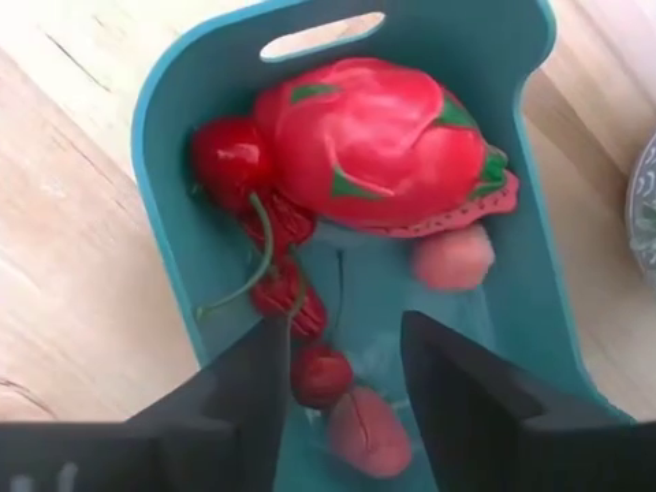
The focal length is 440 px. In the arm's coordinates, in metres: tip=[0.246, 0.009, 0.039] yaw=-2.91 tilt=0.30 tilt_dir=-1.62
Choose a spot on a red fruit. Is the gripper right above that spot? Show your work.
Red fruit: pixel (320, 364)
Going straight down, the gripper lands at: (327, 291)
Offset right in the picture ≈ -0.005 m
Offset up in the picture ≈ -0.019 m
Picture right, in the arm's axes = (cos(yaw), sin(yaw)) = (cos(-2.91), sin(-2.91)) = (-0.973, -0.230)
Picture up, in the arm's axes = (-sin(yaw), cos(yaw)) = (0.230, -0.973)
Move = offset right · picture right + offset up · picture up = -0.005 · (-0.973, -0.230) + (-0.019) · (0.230, -0.973) = (0.000, 0.020) m
Goal = tip + move = (0.246, 0.009) + (0.000, 0.020) = (0.246, 0.029) m
Length of the move = √(0.000² + 0.020²) = 0.02000 m
Lined up (within 0.02 m)? 0.02000 ≥ 0.02, so no
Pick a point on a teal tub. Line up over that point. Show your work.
Teal tub: pixel (479, 41)
Going straight down, the gripper lands at: (327, 291)
Offset right in the picture ≈ 0.036 m
Offset up in the picture ≈ 0.073 m
Picture right, in the arm's axes = (cos(yaw), sin(yaw)) = (cos(-2.91), sin(-2.91)) = (-0.973, -0.230)
Picture up, in the arm's axes = (-sin(yaw), cos(yaw)) = (0.230, -0.973)
Move = offset right · picture right + offset up · picture up = 0.036 · (-0.973, -0.230) + 0.073 · (0.230, -0.973) = (-0.018, -0.079) m
Goal = tip + move = (0.246, 0.009) + (-0.018, -0.079) = (0.228, -0.070) m
Length of the move = √((-0.018)² + (-0.079)²) = 0.081 m
Already lined up (within 0.02 m)? 0.081 ≥ 0.02, so no
